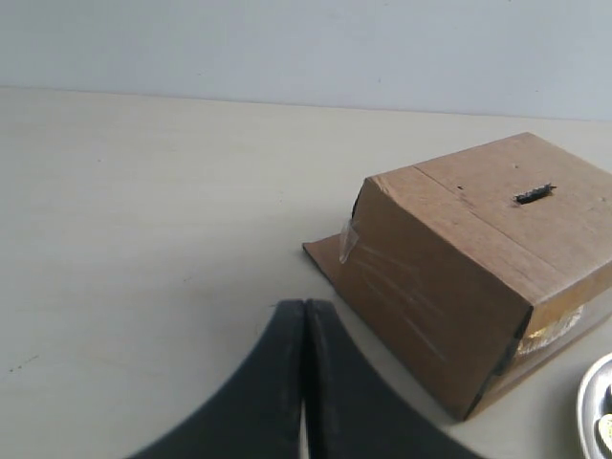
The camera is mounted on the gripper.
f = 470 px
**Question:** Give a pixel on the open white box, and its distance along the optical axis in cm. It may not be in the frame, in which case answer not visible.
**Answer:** not visible

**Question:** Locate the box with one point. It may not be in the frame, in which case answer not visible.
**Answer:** (x=478, y=277)

